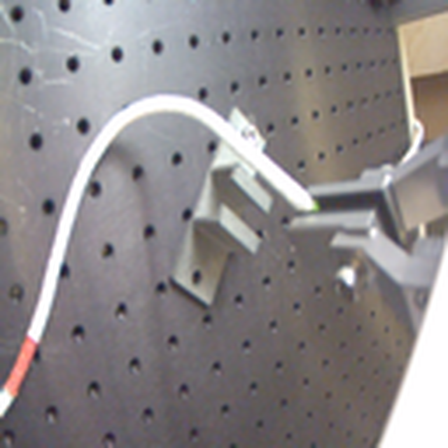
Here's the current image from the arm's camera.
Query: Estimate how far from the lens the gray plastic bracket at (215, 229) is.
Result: 20.0 cm
